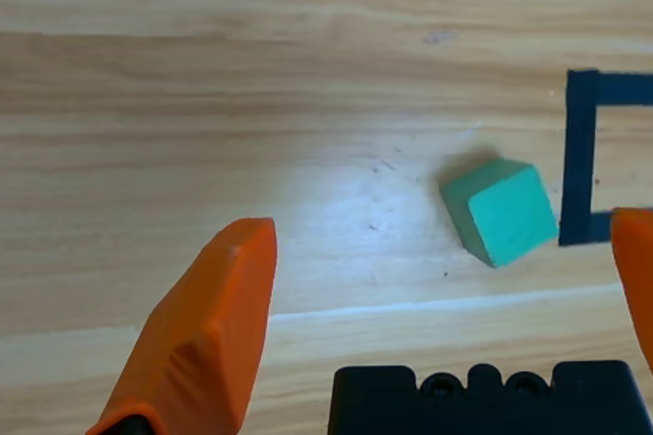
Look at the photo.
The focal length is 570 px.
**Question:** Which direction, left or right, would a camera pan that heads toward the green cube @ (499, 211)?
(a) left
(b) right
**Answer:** b

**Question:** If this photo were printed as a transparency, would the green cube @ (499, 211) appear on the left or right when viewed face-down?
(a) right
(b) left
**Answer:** b

